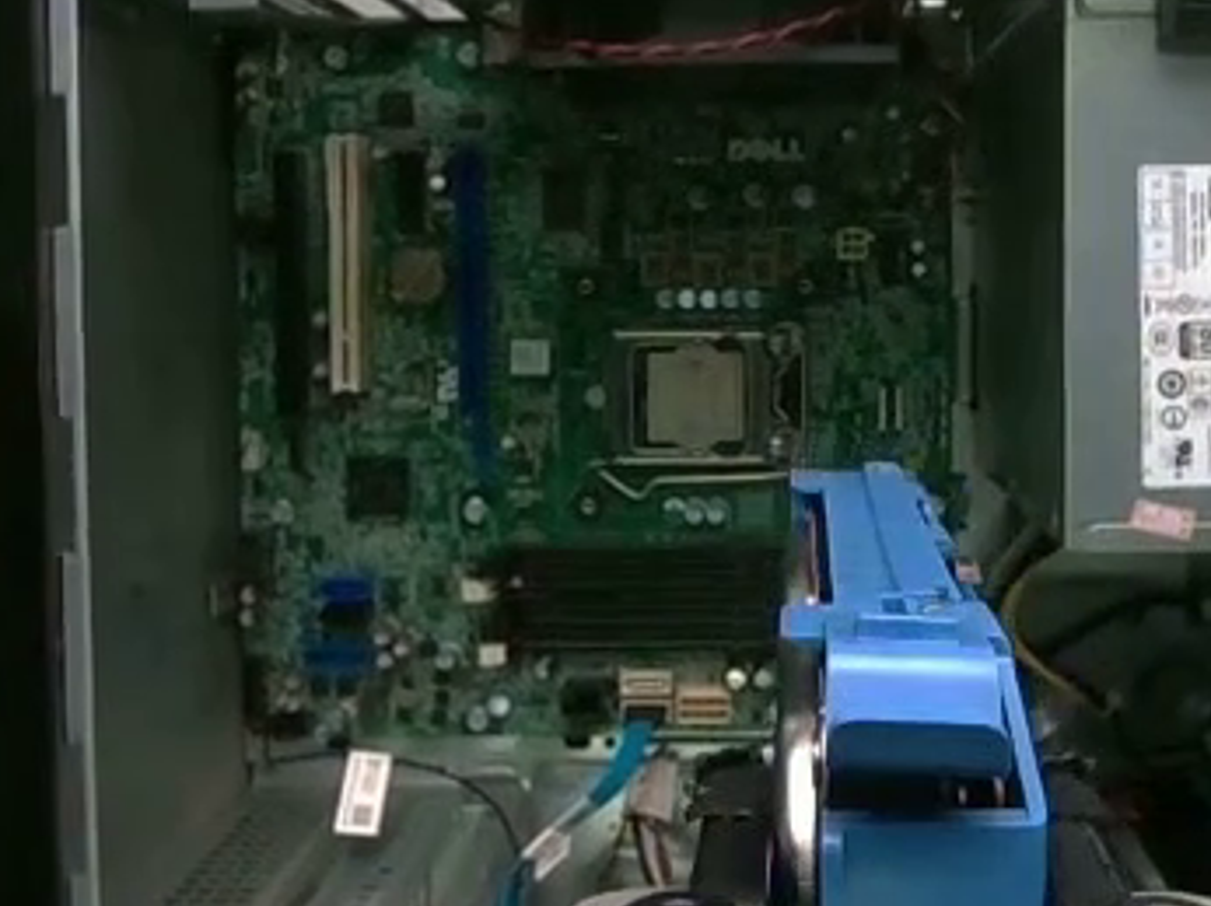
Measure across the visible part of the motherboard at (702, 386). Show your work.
Physical size ≈ 24.3 cm
Edges: (243, 386), (953, 386)
Size in the image = 953 - 243 = 710 px
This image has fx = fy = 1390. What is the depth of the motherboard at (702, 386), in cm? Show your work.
Depth = focal length · physical size / size in the image = 1390 · 24.3 / 710 = 47.6 cm
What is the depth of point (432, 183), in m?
0.461
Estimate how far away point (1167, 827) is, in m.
0.439
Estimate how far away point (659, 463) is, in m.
0.472
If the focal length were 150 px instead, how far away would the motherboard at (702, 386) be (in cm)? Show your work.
Depth = focal length · physical size / size in the image = 150 · 24.3 / 710 = 5.1 cm
